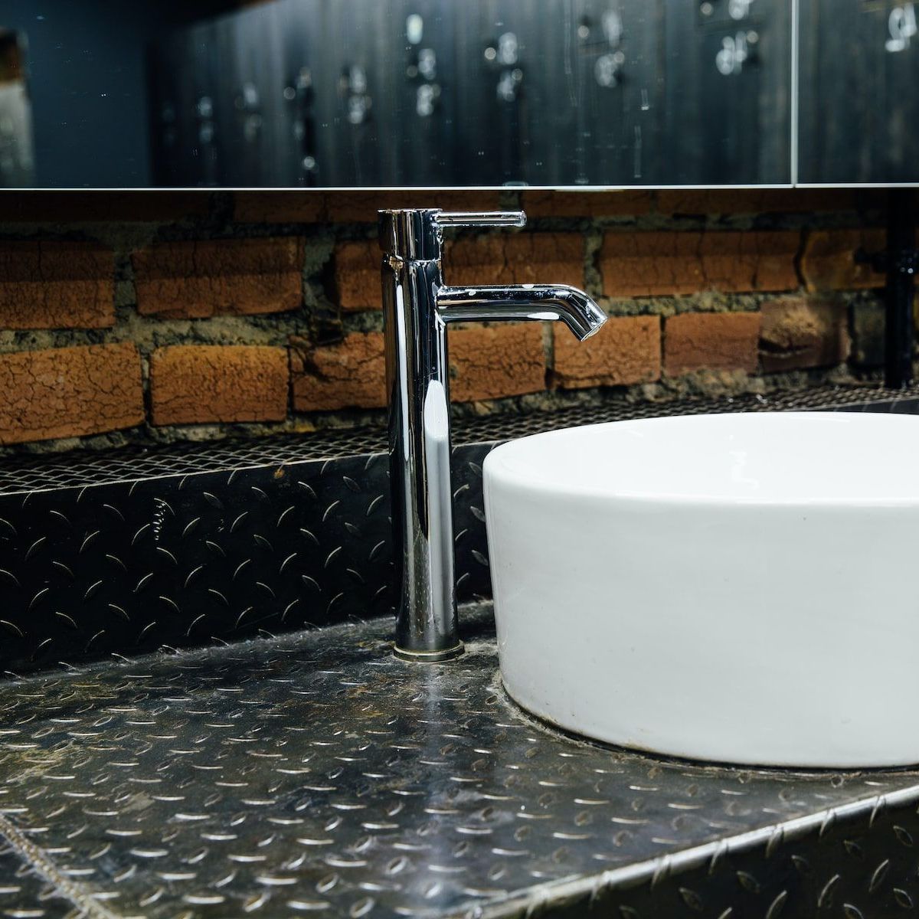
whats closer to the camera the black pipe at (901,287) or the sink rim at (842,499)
The sink rim.
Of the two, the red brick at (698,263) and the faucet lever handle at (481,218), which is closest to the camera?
The faucet lever handle.
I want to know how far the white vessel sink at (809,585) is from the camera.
4 ft.
